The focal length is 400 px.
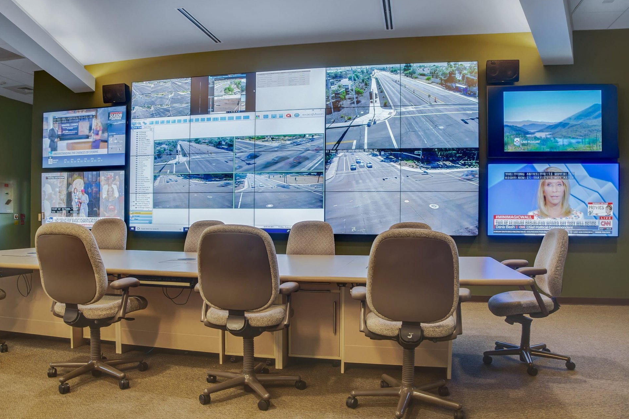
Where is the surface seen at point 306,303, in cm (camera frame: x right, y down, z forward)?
(-6, 69, 299)

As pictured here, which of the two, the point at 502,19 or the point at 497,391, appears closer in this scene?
the point at 497,391

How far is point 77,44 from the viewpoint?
5.68 meters

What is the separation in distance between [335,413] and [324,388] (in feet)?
1.08

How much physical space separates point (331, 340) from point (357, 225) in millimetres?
2485

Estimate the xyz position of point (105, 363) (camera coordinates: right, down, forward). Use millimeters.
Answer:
(-1409, 1042, 2716)

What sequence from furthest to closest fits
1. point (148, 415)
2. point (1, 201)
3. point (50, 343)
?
point (1, 201) → point (50, 343) → point (148, 415)

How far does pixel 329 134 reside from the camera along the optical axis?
5.32m

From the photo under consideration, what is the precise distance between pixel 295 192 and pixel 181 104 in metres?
2.10

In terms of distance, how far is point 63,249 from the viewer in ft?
7.91

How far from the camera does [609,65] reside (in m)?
5.05

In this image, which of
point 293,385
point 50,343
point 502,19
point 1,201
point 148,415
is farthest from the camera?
point 1,201

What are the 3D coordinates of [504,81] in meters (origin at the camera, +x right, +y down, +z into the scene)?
(2.39, -1.61, 5.10)

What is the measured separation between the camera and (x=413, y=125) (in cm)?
516

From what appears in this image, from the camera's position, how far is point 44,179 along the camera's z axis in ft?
20.6

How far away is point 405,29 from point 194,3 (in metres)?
2.60

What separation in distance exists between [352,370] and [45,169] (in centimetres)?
595

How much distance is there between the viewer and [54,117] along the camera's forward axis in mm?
6251

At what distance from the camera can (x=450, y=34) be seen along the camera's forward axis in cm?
525

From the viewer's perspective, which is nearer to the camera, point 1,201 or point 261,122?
point 261,122

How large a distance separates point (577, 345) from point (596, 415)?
55.8 inches

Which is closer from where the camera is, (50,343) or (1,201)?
(50,343)

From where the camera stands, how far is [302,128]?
5395 millimetres
